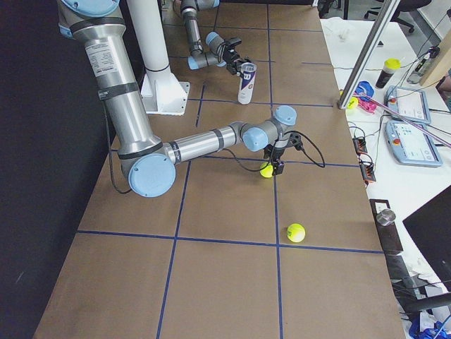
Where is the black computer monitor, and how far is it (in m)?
(430, 227), 0.884 m
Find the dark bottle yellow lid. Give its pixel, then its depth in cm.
(391, 64), 156.2 cm
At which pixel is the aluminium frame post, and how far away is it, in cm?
(386, 13), 101.9 cm
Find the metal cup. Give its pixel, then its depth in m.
(384, 217), 1.080 m
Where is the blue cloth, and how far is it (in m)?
(364, 90), 1.678 m
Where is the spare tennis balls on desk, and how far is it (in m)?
(354, 102), 1.546 m
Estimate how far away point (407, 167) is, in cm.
134.5
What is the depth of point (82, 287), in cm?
92.3
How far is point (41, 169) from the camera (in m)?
0.922
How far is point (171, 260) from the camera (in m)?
0.976
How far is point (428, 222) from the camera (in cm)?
89.4
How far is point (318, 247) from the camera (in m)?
1.004
